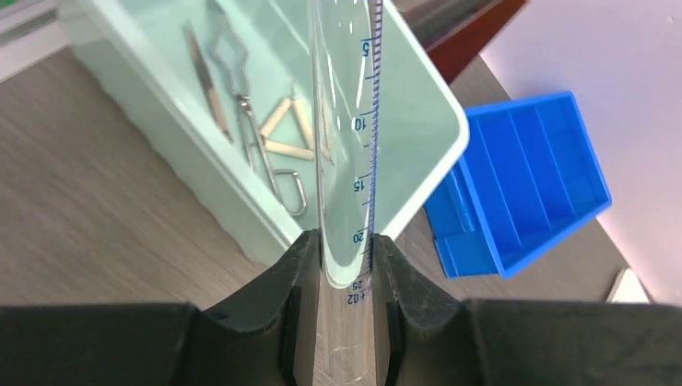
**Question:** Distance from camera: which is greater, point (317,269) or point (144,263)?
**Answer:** point (144,263)

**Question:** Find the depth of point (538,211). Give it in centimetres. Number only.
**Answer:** 55.6

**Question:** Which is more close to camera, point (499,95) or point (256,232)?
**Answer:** point (256,232)

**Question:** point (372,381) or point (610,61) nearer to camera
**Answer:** point (372,381)

